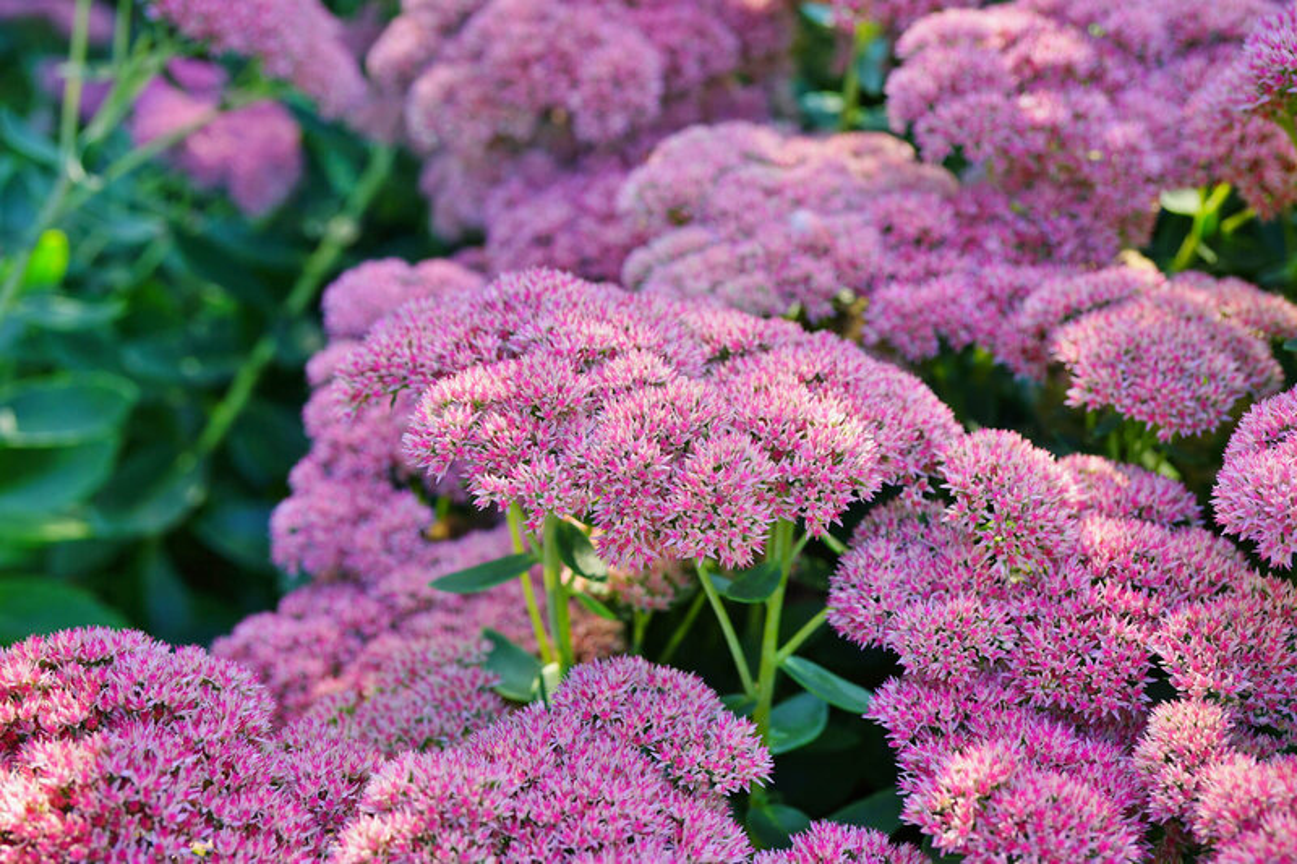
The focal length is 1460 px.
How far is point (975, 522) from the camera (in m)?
0.282
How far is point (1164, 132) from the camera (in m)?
0.350
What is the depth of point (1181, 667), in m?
0.267
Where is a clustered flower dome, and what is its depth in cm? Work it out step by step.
Pixel: (646, 412)
Opposite edges: (339, 373), (933, 456)
Size in pixels = √((933 - 339)² + (456 - 373)²) = 600 px
Real size ≈ 11.4 cm
Depth = focal length × real size / size in pixels = 1460 × 11.4 / 600 = 27.7 cm
